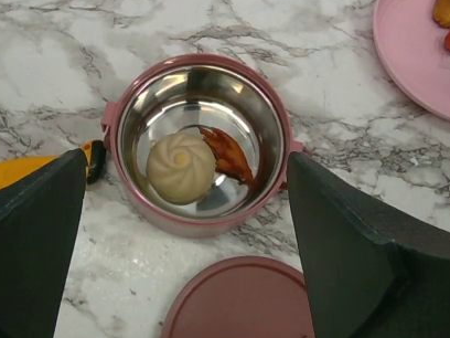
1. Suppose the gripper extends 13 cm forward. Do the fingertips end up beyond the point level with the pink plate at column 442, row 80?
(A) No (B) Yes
A
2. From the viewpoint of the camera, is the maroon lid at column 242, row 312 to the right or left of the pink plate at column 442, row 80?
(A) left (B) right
A
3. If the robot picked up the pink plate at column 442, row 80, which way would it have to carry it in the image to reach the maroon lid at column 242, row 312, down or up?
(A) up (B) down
B
